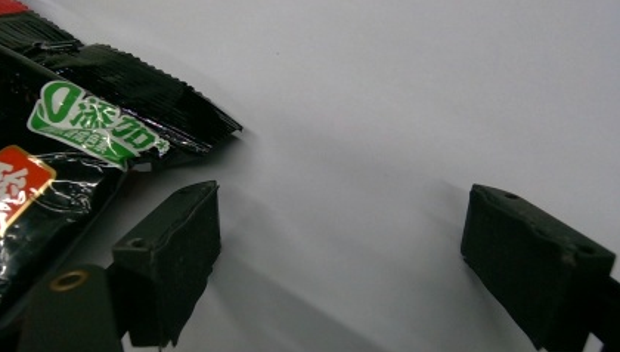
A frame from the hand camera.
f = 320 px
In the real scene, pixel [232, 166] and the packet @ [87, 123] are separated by 4 centimeters, point to point.
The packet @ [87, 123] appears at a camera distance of 9 centimeters.
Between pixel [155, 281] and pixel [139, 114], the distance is 6 centimeters.
